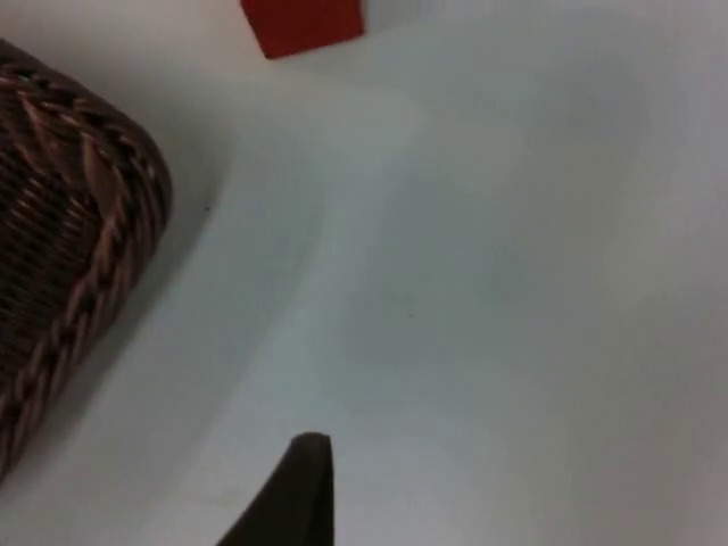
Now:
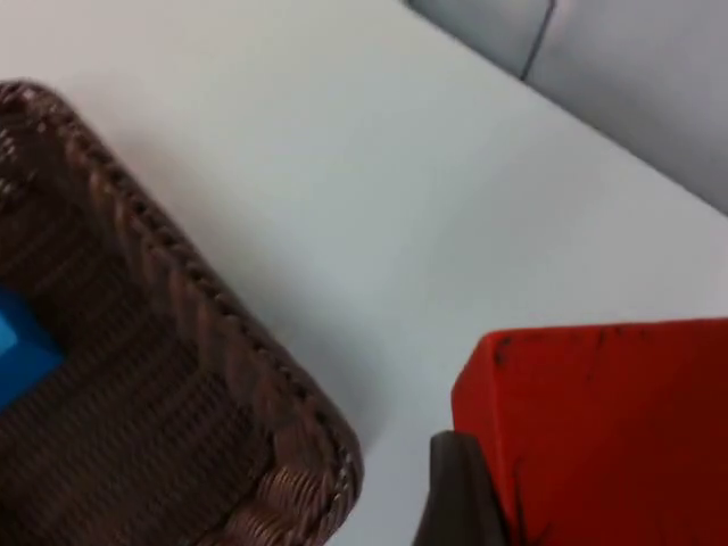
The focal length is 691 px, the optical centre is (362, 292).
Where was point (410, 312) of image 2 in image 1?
[237, 38]
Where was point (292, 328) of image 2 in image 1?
[104, 96]
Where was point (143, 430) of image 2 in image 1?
out of view
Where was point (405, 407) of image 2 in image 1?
[257, 147]
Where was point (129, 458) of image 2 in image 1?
out of view
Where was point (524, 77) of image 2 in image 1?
out of view
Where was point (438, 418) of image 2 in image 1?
[299, 147]
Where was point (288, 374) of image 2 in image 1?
[58, 105]
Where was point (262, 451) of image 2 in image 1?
[94, 235]
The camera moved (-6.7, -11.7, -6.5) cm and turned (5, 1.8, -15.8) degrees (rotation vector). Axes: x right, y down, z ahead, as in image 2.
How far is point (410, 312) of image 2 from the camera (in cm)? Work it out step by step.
Match in image 1: (237, 38)
Lens distortion: small
Corrected for the turn = (237, 38) rotated by (-5, -1.8, 15.8) degrees = (283, 76)
Shift in y = 76 − 312 = -236 px
Pixels from centre = 76 − 292 = -216 px
Depth = (focal length × move down − pixels from centre × move ahead) / shift = (691 × (-11.7) − (-216) × (-6.5)) / (-236) = (-8084.7 − 1404) / (-236) = -9488.7 / (-236) = 40.2 cm
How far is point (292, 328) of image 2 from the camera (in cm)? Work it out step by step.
Match in image 1: (104, 96)
Lens distortion: small
Corrected for the turn = (104, 96) rotated by (-5, -1.8, 15.8) degrees = (140, 93)
Shift in y = 93 − 328 = -235 px
Pixels from centre = 93 − 292 = -199 px
Depth = (focal length × move down − pixels from centre × move ahead) / shift = (691 × (-11.7) − (-199) × (-6.5)) / (-235) = (-8084.7 − 1293.5) / (-235) = -9378.2 / (-235) = 39.9 cm
